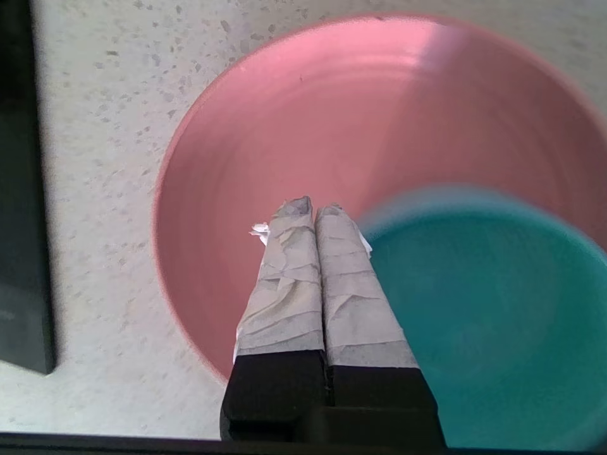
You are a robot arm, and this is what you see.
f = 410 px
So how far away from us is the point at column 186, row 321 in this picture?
That's 7.7 in.
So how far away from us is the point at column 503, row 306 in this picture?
That's 7.4 in.
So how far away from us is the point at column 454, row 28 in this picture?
That's 6.4 in.
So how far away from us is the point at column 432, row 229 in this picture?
That's 7.4 in.
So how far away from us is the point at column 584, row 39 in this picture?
That's 7.0 in.
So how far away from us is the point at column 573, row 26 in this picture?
That's 7.0 in.
